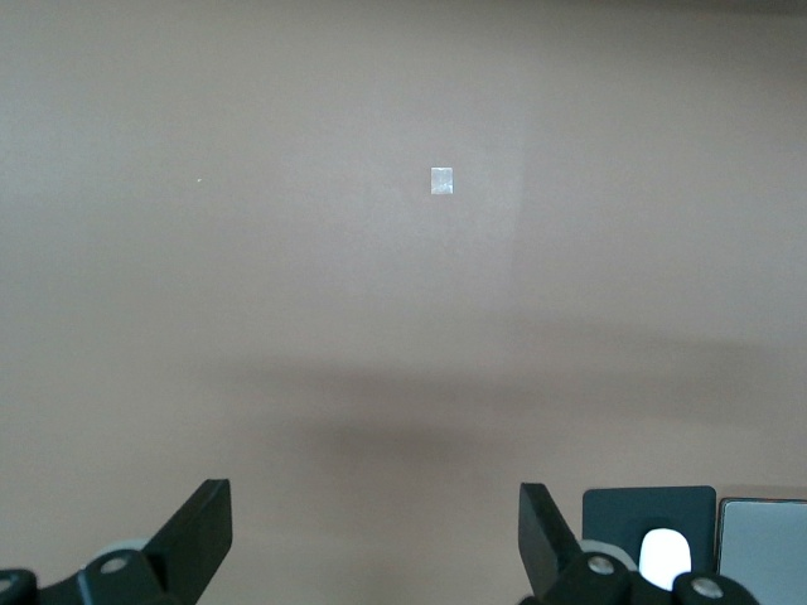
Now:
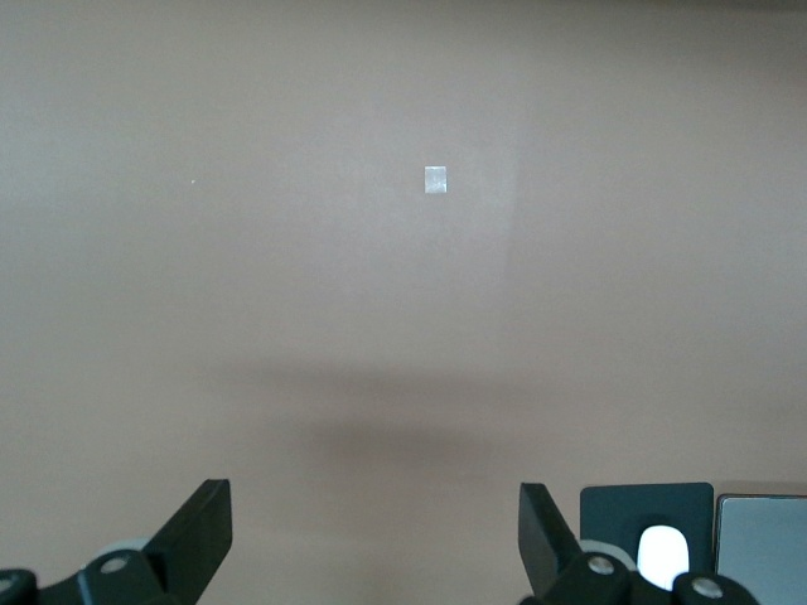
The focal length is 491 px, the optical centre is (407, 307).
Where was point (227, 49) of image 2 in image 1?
[234, 48]
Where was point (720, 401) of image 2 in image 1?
[723, 405]
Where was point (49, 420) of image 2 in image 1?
[52, 417]
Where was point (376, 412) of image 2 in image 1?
[379, 413]
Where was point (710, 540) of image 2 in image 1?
[712, 542]
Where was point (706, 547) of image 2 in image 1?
[708, 550]
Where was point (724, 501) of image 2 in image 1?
[726, 504]
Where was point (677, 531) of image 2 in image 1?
[679, 534]
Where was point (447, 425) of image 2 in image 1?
[450, 426]
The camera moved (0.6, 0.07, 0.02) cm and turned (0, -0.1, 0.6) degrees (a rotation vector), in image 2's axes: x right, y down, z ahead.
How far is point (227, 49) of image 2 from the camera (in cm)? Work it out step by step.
Same point in image 1: (234, 48)
Lens distortion: small
With the camera's turn undone = (234, 48) rotated by (0, 0.1, -0.6) degrees = (232, 50)
Shift in x = 232 - 227 = 5 px, too small to triangulate
Depth by eye: about 54.0 cm
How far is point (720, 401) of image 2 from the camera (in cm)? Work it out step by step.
Same point in image 1: (723, 405)
Lens distortion: small
With the camera's turn undone = (723, 405) rotated by (0, 0.1, -0.6) degrees = (725, 402)
Shift in x = 725 - 720 = 5 px, too small to triangulate
Depth by eye: about 57.6 cm
